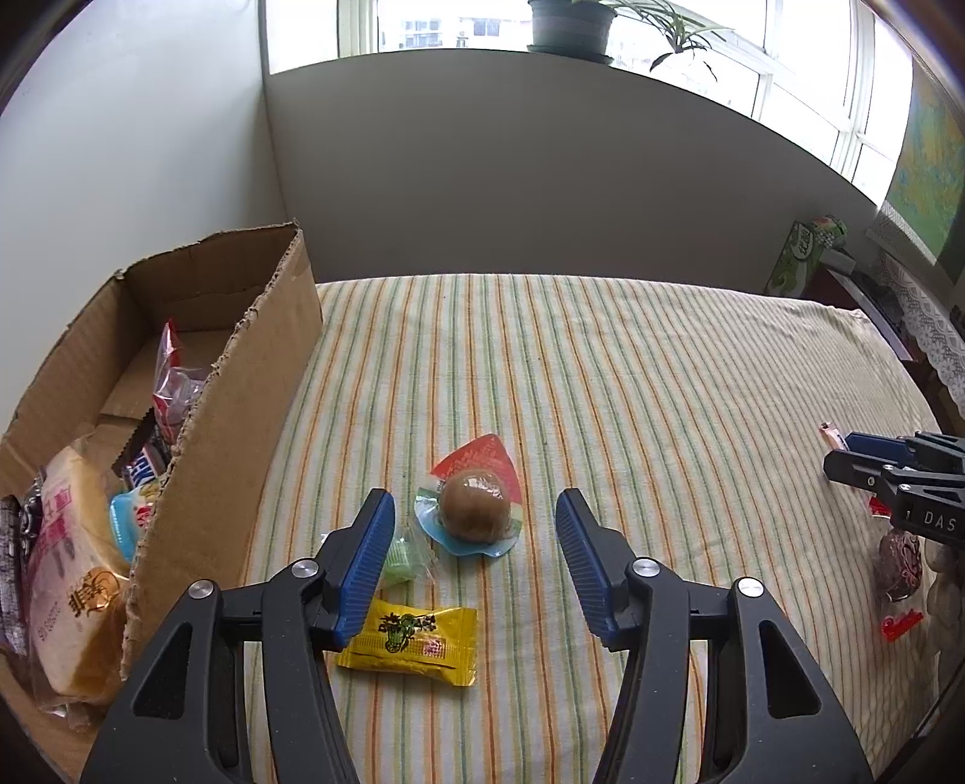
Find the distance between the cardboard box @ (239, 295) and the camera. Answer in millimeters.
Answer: 184
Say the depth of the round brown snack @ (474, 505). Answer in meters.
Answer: 0.121
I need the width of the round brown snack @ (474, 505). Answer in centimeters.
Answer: 2.4
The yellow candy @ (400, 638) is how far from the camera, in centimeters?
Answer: 9.7
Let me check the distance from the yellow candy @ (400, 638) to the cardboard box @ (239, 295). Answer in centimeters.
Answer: 20.1
